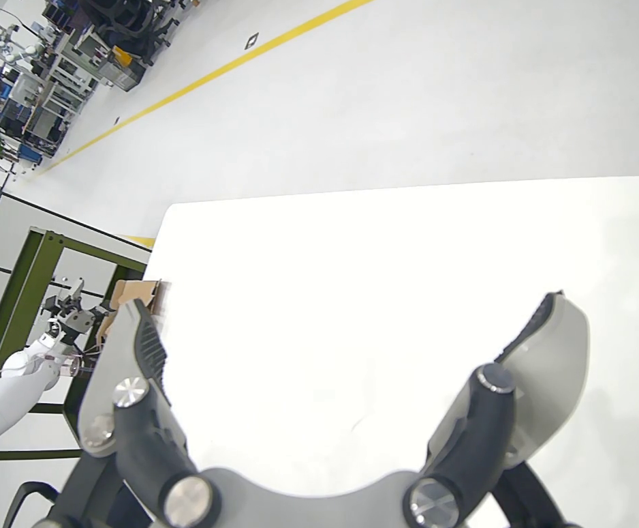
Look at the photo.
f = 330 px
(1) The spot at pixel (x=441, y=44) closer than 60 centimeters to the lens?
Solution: no
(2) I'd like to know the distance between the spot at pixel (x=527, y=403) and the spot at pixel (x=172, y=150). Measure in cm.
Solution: around 301.4 centimeters
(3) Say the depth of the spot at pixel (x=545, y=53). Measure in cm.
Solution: around 104.0 centimeters
